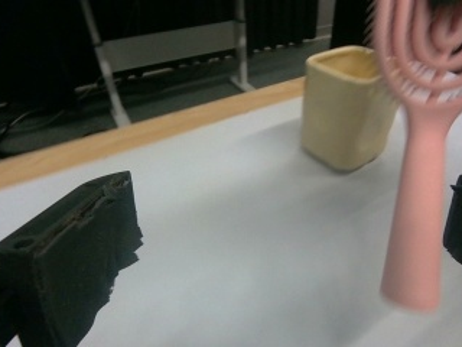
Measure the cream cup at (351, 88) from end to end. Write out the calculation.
Actual span ≈ 14.5 cm
Edges: (346, 171), (354, 44)
Span in the image = √((354 - 346)² + (171 - 44)²) = 127 px
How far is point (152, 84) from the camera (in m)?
1.999
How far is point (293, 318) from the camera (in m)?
0.228
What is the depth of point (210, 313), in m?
0.231
